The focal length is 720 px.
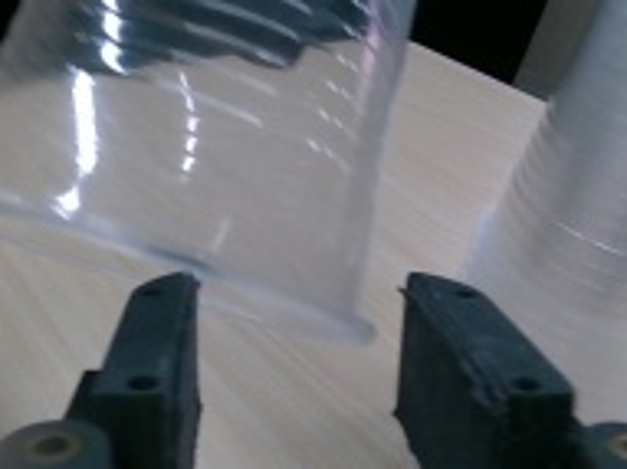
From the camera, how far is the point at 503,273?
200 mm

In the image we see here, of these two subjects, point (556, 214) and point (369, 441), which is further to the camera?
point (369, 441)

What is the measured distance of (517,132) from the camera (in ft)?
1.77

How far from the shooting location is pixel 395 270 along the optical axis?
1.176 ft

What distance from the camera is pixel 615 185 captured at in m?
0.18

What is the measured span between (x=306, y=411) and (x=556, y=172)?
131 mm

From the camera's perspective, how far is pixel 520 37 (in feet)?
4.81

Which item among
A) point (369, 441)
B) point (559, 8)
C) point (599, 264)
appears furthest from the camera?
point (559, 8)

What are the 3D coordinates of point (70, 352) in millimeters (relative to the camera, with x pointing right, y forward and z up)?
(-96, 271, -46)

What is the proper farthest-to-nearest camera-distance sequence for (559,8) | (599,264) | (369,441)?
(559,8) → (369,441) → (599,264)

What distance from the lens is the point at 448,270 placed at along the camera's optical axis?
0.37m

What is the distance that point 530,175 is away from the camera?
0.20 m

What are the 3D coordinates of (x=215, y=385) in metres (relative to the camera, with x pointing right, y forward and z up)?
(-0.038, 0.270, -0.058)

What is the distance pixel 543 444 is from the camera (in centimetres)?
7.9

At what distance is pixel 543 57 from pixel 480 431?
157.8 centimetres

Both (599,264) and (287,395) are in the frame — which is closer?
(599,264)

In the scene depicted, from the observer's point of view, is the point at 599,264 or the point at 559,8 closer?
the point at 599,264

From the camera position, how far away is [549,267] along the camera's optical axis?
7.53 inches

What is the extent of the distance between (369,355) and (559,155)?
0.459 feet

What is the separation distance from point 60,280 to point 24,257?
0.03 metres

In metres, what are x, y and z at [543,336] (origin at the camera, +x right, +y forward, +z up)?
(0.060, 0.195, -0.027)

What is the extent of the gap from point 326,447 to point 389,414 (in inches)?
1.25
